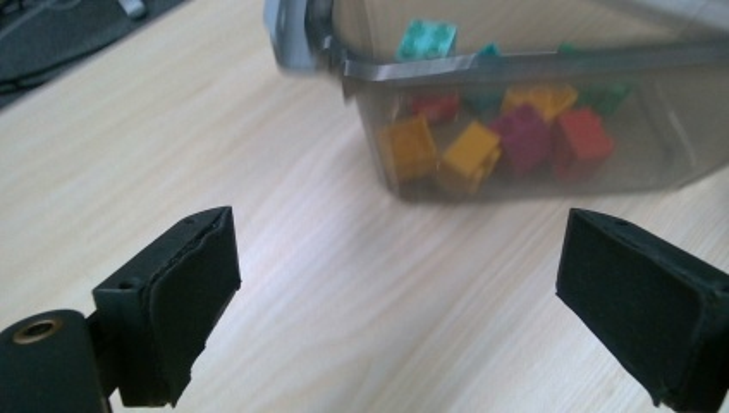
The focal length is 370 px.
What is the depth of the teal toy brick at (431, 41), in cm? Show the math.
Actual span: about 3.7 cm
Opposite edges: (401, 41), (454, 41)
Span in pixels = 454 - 401 = 53 px
Depth = focal length * actual span / span in pixels = 370 * 3.7 / 53 = 25.8 cm
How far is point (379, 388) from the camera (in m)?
0.196
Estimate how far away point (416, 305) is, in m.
0.213
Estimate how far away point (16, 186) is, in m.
0.284
